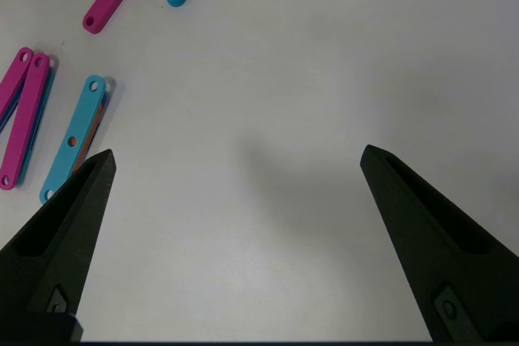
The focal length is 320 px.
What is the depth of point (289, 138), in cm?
22.8
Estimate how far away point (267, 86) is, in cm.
23.8
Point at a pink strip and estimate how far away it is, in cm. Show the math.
Location: (40, 64)
Opposite edges: (5, 189), (42, 53)
Size in the image = √((42 − 5)² + (189 − 53)²) = 141 px
Real size ≈ 12.8 cm
Depth = focal length × real size / size in the image = 320 × 12.8 / 141 = 29.0 cm
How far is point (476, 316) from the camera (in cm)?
6.7
